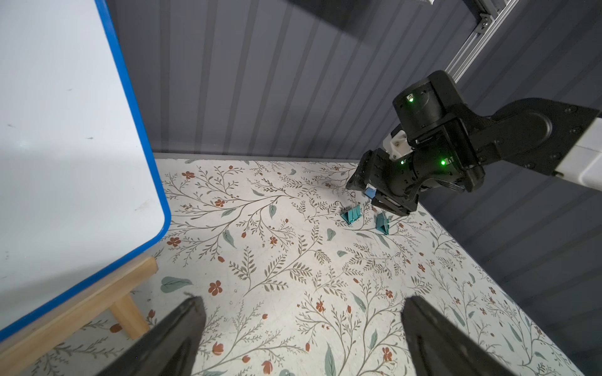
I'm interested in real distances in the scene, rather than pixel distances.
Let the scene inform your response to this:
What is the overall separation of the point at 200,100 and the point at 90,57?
264 millimetres

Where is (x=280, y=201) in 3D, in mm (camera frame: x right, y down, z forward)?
(-40, 25, 409)

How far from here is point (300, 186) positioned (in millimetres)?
464

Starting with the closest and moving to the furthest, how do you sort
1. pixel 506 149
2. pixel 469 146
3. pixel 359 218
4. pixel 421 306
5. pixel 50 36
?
1. pixel 421 306
2. pixel 50 36
3. pixel 506 149
4. pixel 469 146
5. pixel 359 218

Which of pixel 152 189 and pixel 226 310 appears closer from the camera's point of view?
pixel 152 189

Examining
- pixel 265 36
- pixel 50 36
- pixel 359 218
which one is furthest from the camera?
pixel 359 218

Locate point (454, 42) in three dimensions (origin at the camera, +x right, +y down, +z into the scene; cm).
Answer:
(40.5, -35.9, 55.6)

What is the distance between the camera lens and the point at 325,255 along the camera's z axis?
1.181 feet

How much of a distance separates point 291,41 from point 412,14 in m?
0.28

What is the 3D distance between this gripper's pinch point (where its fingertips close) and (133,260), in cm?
15.2

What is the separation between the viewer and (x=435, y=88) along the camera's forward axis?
254mm

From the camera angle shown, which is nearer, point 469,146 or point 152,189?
point 152,189

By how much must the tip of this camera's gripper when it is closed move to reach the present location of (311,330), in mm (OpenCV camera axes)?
(13, 120, 174)

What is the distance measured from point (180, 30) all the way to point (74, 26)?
22.7cm

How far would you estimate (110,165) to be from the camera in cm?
14.5

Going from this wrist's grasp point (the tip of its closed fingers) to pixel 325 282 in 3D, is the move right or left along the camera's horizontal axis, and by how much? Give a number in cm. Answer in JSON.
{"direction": "right", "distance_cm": 3.7}

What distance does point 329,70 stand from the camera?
449 millimetres

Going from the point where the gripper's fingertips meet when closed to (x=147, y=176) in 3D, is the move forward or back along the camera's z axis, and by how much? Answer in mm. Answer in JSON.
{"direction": "forward", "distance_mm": 73}

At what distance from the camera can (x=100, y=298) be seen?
0.474ft

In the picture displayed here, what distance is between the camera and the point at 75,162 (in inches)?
5.11

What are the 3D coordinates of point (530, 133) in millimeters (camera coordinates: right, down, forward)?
(212, -47, 195)

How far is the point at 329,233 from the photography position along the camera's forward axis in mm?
399

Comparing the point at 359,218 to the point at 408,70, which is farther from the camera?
the point at 408,70

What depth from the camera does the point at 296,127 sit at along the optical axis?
51.4 cm

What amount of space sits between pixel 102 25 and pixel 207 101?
265mm

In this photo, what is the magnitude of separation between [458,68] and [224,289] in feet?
2.53

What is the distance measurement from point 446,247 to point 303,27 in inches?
21.97
